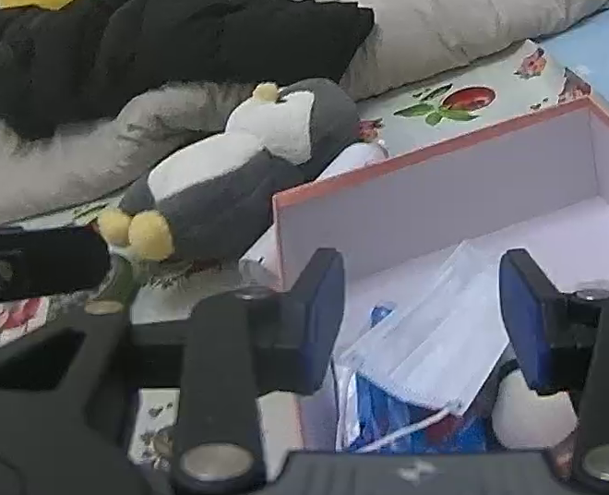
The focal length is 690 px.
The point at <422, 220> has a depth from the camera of 63.9 cm.
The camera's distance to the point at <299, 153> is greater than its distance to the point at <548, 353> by 65.5 cm.
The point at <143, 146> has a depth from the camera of 91.0 cm.
